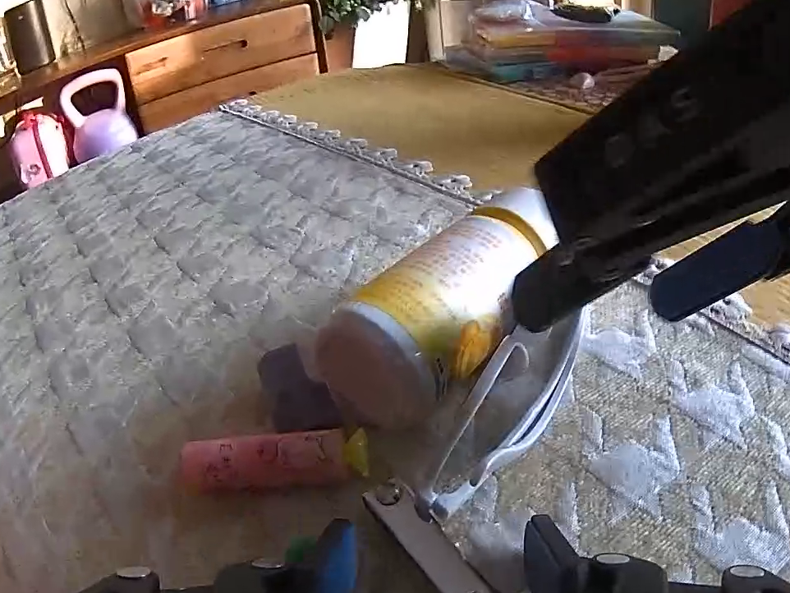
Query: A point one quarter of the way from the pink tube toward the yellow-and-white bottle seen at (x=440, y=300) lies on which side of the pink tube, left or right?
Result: right
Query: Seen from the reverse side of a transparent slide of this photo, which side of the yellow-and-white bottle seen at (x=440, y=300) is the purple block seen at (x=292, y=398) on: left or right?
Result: right
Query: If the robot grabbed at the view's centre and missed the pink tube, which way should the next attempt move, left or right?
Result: left
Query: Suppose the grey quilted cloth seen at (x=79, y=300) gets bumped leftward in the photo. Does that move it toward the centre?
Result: no
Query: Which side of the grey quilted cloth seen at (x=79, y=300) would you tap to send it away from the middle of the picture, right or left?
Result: right
